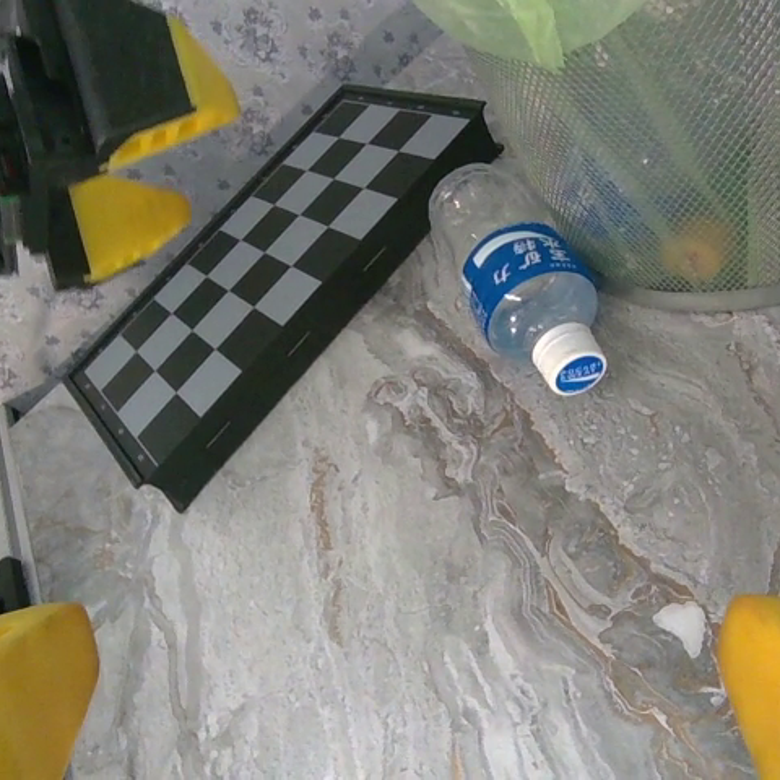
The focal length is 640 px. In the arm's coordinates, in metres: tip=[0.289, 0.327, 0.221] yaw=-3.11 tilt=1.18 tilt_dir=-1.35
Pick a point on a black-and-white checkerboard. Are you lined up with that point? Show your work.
Black-and-white checkerboard: at (255, 311)
Going straight down, the gripper lands: below the image
Gap right in the image: about -0.181 m
Gap up in the image: about 0.294 m
Image right, in the arm's axes = (cos(yaw), sin(yaw)) = (cos(-3.11), sin(-3.11)) = (-1.000, -0.032)
Image up, in the arm's axes = (-sin(yaw), cos(yaw)) = (0.032, -1.000)
Move = gap right * image right + gap up * image up = -0.181 * (-1.000, -0.032) + 0.294 * (0.032, -1.000) = (0.190, -0.288) m
Target = tip + move = (0.289, 0.327) + (0.190, -0.288) = (0.479, 0.039) m
Length of the move = sqrt(0.190^2 + (-0.288)^2) = 0.345 m
Lined up (within 0.02 m)? 0.345 >= 0.02, so no
